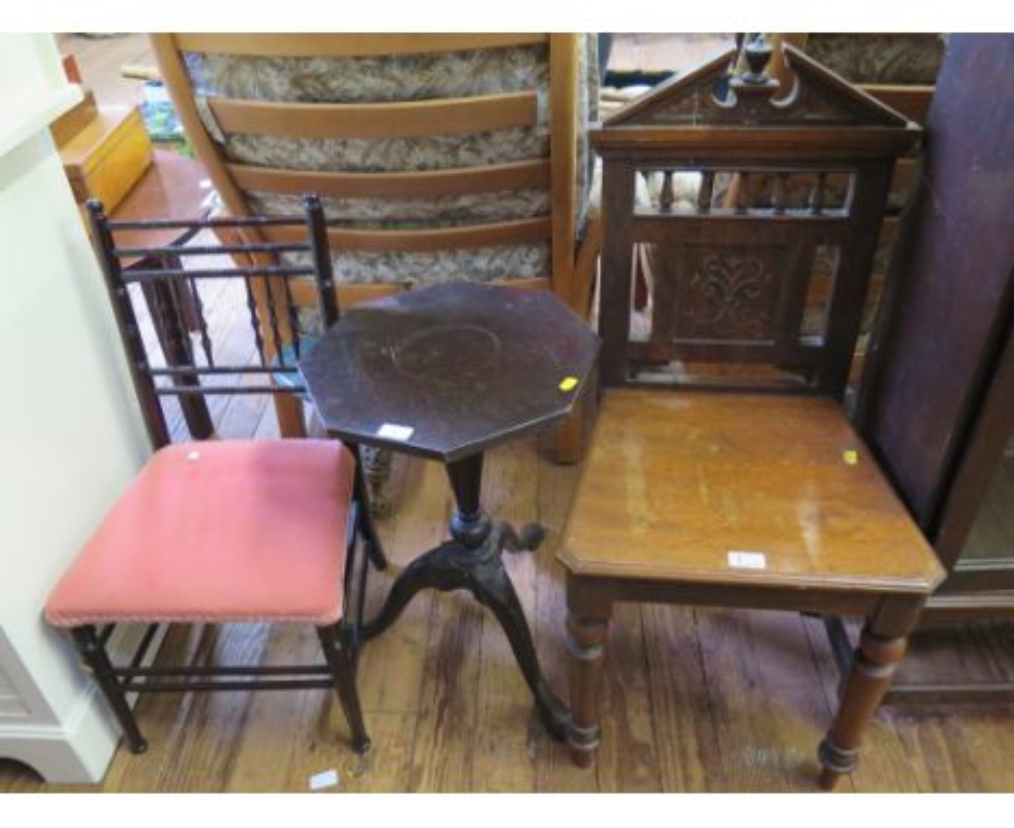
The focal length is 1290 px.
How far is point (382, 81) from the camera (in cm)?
172.3
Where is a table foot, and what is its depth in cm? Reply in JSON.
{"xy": [490, 594], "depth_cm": 173.6}
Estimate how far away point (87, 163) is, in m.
1.832
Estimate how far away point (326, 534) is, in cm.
160.4
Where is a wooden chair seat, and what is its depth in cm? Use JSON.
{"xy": [739, 497], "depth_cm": 155.2}
